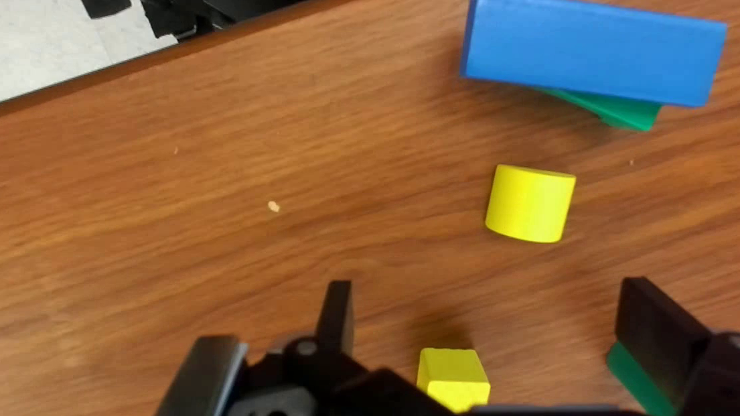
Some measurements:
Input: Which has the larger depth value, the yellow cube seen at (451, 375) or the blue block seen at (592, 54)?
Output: It would be the yellow cube.
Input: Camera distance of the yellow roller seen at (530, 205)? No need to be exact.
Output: 21 centimeters or so.
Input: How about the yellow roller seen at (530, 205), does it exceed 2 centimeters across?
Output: yep
